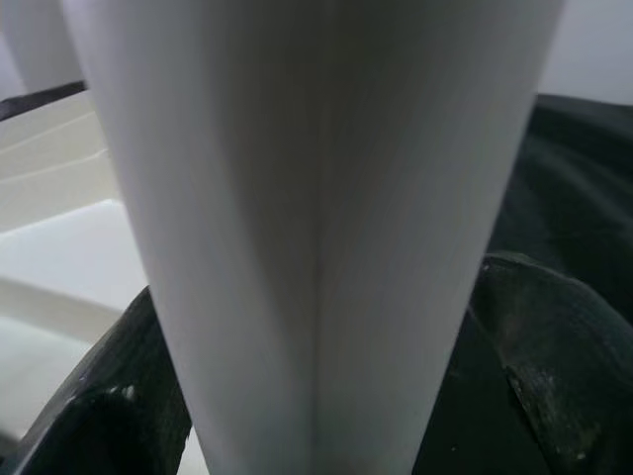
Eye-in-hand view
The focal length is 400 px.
[INFO] depth to pixel 58,404: 57mm
[INFO] pixel 506,307 distance to camera: 75mm
[INFO] line length pixel 360,86 to pixel 506,307: 53mm
